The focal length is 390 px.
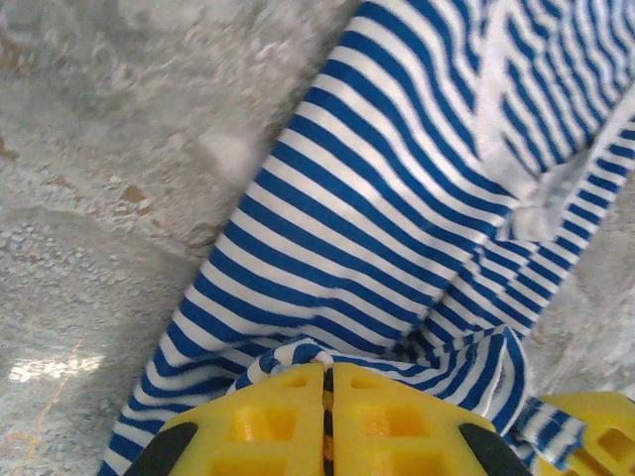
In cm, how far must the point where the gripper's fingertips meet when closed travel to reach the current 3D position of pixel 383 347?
7.6

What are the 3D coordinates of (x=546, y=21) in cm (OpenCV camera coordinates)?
(8.9, -8.6, 15.2)

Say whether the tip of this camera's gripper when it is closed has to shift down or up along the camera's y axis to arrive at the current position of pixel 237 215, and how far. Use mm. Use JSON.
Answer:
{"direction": "up", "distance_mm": 42}

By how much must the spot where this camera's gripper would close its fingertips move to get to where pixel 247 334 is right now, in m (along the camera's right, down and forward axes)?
(-0.026, -0.003, 0.038)

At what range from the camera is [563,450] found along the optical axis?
159 mm

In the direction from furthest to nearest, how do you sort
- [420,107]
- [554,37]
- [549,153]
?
[549,153]
[554,37]
[420,107]

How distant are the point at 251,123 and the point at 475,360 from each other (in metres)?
0.12

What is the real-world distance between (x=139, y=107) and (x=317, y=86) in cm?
5.1

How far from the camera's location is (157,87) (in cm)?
10.1

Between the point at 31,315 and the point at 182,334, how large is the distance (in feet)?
0.13

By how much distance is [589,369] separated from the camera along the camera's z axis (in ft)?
1.13

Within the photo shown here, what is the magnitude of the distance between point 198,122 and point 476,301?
0.451 feet

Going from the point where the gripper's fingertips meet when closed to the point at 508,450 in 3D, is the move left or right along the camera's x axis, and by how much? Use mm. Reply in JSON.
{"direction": "right", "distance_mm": 26}

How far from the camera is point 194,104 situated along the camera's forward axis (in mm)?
106

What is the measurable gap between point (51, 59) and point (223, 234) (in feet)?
0.20

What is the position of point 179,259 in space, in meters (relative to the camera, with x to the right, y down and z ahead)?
(-0.045, 0.006, 0.121)

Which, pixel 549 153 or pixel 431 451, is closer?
pixel 431 451

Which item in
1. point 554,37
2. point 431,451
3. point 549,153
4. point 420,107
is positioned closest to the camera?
point 431,451

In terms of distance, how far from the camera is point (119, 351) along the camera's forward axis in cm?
12.3

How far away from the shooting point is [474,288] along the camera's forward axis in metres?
0.17

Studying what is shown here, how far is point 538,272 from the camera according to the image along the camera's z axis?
19.0 cm

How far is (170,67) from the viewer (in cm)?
10.0

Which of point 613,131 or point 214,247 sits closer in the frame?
point 214,247

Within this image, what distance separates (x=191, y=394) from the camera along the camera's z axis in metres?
0.13

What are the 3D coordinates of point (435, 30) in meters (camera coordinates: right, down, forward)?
(0.036, -0.066, 0.123)

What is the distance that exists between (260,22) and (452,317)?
14.0 centimetres
